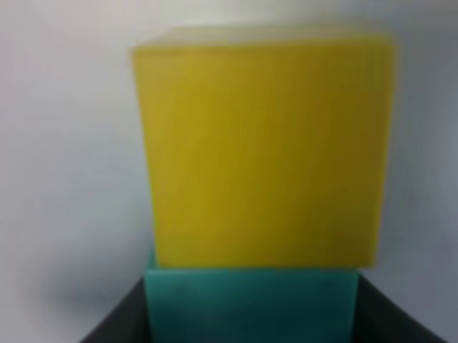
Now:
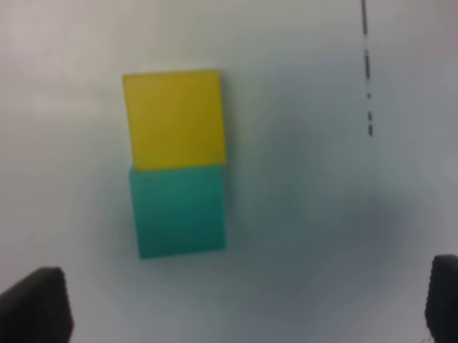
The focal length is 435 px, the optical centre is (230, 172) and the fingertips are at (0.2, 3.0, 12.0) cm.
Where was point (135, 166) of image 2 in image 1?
[157, 254]
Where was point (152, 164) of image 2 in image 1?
[195, 252]
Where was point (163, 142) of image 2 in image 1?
[223, 208]
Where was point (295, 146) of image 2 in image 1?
out of view
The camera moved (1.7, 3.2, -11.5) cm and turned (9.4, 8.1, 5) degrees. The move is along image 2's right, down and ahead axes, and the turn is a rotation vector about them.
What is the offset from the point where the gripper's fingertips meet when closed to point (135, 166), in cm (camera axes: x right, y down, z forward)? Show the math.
Match in image 1: (157, 254)
Lens distortion: small
With the camera's turn undone = (157, 254) rotated by (-9.4, -8.1, -5) degrees = (98, 345)
Parallax in y = 345 − 166 = 179 px
Pixels from centre = 345 − 172 = 173 px
Depth = (focal length × move down − pixels from centre × move ahead) ÷ parallax = (435 × 3.2 − 173 × (-11.5)) ÷ 179 = (1392 − (-1989.5)) ÷ 179 = 3381.5 ÷ 179 = 18.9 cm
Right of the camera = (x − centre x) × depth ÷ focal length = (135 − 230) × 18.9 ÷ 435 = -4.1 cm
Down from the camera = (y − centre y) × depth ÷ focal length = (166 − 172) × 18.9 ÷ 435 = -0.3 cm
Offset = (right, down, depth) − fingertips = (-4.1, -0.3, 18.9) − (0.2, 3.0, 12.0) = (-4.3, -3.3, 6.9) cm
Between the fingers? no
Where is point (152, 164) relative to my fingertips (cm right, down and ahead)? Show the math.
Match in image 1: (195, 252)
Lens distortion: small
With the camera's turn undone = (195, 252) rotated by (-9.4, -8.1, -5) degrees = (140, 337)
Parallax in y = 337 − 164 = 173 px
Pixels from centre = 337 − 172 = 165 px
Depth = (focal length × move down − pixels from centre × move ahead) ÷ parallax = (435 × 3.2 − 165 × (-11.5)) ÷ 173 = (1392 − (-1897.5)) ÷ 173 = 3289.5 ÷ 173 = 19.0 cm
Right of the camera = (x − centre x) × depth ÷ focal length = (152 − 230) × 19.0 ÷ 435 = -3.4 cm
Down from the camera = (y − centre y) × depth ÷ focal length = (164 − 172) × 19.0 ÷ 435 = -0.3 cm
Offset = (right, down, depth) − fingertips = (-3.4, -0.3, 19.0) − (0.2, 3.0, 12.0) = (-3.6, -3.3, 7.0) cm
Between the fingers? no
